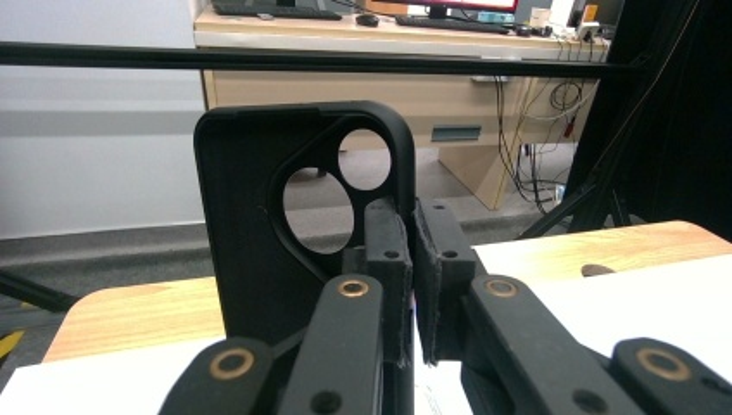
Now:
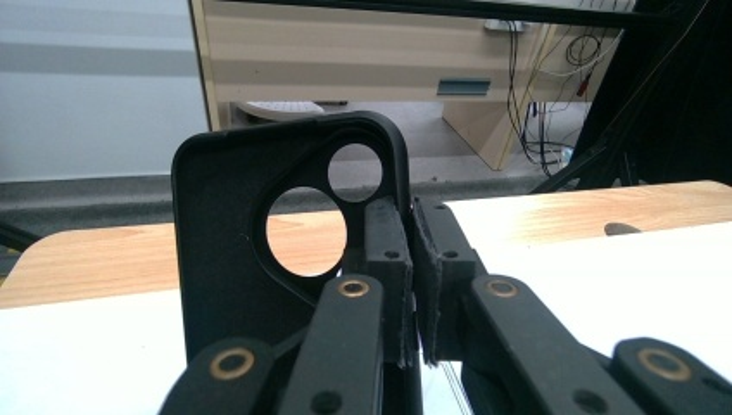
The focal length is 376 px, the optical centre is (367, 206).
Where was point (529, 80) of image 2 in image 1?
[517, 124]
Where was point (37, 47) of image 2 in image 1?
[62, 113]
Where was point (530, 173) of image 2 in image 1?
[526, 212]
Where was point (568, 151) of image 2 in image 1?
[562, 188]
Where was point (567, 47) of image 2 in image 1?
[550, 93]
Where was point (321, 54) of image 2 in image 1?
hidden
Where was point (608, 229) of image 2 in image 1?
[585, 270]
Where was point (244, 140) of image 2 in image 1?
moved
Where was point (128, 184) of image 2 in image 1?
[138, 235]
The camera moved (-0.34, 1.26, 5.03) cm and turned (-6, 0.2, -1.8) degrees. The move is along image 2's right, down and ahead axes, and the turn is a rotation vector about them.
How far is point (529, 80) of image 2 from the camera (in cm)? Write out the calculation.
Match in image 1: (517, 124)
Lens distortion: small
Without the rotation = (517, 124) rotated by (6, -0.2, 1.8) degrees = (523, 87)
Disparity in y = 87 - 80 = 7 px, too small to triangulate
Estimated depth ~ 144.8 cm
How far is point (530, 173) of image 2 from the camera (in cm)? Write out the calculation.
Match in image 1: (526, 212)
Lens distortion: small
Without the rotation = (526, 212) rotated by (6, -0.2, 1.8) degrees = (525, 178)
Disparity in x = 525 - 530 = -5 px, too small to triangulate
Estimated depth ~ 172.3 cm
